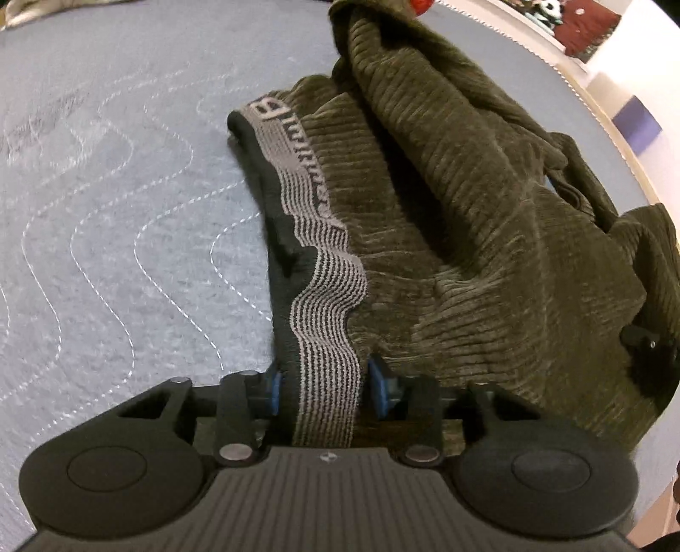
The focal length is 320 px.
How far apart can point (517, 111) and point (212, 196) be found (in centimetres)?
29.9

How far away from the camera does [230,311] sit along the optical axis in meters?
0.181

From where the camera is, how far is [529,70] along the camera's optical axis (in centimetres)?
67.5

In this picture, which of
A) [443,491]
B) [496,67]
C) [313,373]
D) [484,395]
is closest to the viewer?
[443,491]

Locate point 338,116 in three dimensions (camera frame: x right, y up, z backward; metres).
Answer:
(0.006, 0.111, -0.190)

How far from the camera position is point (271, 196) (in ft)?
0.547

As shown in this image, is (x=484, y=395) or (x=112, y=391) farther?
(x=112, y=391)

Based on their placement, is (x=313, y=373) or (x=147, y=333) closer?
(x=313, y=373)

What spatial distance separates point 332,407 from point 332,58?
0.415 meters

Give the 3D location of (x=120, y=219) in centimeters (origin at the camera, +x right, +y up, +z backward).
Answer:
(-14.9, 4.4, -18.5)

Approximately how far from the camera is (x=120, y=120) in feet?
0.726

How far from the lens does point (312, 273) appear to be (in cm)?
14.1

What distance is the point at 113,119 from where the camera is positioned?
0.220m

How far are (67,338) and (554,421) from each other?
23.7 cm

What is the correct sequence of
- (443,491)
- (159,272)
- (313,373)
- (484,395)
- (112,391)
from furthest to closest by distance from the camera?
1. (159,272)
2. (112,391)
3. (313,373)
4. (484,395)
5. (443,491)

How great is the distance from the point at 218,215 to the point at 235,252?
0.104 feet

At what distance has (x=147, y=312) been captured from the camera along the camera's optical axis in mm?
166

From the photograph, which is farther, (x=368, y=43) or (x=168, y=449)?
(x=368, y=43)

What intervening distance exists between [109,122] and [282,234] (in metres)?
0.236

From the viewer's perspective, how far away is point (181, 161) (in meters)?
0.218

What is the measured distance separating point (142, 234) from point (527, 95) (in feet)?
2.517

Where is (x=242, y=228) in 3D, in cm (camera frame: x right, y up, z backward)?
(-5.9, 3.7, -20.6)

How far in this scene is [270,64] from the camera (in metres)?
0.305
